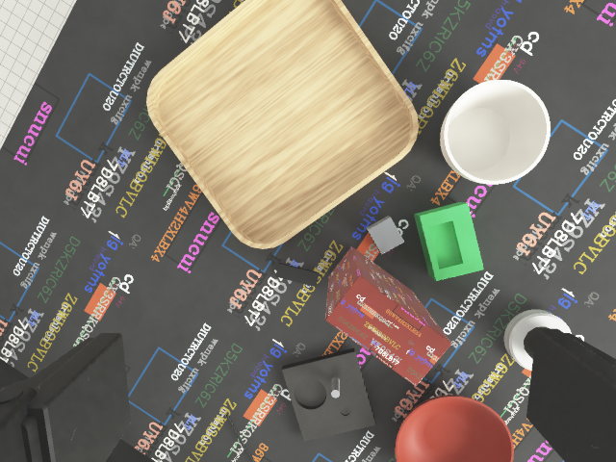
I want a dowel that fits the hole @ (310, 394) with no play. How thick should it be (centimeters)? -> 5
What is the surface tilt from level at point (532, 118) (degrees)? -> 81
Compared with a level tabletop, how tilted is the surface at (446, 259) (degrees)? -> 1
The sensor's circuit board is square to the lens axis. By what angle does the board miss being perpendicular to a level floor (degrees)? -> 83
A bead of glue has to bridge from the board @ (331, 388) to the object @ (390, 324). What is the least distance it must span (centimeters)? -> 7
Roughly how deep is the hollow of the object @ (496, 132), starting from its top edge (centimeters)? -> 7
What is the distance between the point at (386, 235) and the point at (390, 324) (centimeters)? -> 19
